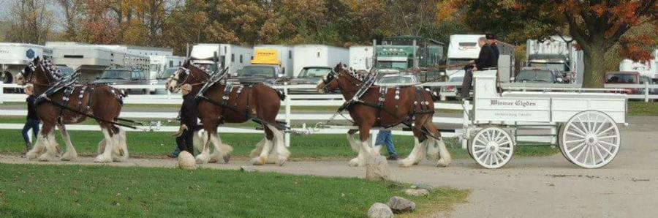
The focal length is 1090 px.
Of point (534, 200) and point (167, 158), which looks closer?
point (534, 200)

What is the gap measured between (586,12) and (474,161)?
1881 centimetres

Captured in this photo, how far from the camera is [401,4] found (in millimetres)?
74062

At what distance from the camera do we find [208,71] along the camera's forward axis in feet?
70.1

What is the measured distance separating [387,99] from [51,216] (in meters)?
10.2

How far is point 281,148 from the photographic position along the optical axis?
2038 centimetres

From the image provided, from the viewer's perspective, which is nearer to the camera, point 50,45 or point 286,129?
point 286,129

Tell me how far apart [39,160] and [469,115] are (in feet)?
27.6

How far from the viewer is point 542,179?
59.1 feet

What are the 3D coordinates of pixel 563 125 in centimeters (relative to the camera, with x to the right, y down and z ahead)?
(428, 30, 2002)

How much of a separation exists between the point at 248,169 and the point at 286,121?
5463 millimetres

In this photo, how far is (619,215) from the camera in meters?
13.9

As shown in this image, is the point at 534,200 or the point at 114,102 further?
the point at 114,102

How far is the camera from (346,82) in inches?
819

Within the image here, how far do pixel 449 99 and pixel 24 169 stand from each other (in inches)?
1080

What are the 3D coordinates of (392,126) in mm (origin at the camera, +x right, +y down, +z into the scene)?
(1192, 338, 20641)

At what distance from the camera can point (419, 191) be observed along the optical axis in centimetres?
1526

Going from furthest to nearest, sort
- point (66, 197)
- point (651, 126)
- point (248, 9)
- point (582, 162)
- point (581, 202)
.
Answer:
point (248, 9) → point (651, 126) → point (582, 162) → point (581, 202) → point (66, 197)

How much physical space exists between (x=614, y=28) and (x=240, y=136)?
1851 centimetres

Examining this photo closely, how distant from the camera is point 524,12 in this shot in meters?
39.7

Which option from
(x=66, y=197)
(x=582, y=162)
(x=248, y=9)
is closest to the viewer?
(x=66, y=197)

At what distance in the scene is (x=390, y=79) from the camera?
3066cm

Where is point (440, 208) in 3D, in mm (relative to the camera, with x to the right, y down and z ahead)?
(1465, 1302, 14391)
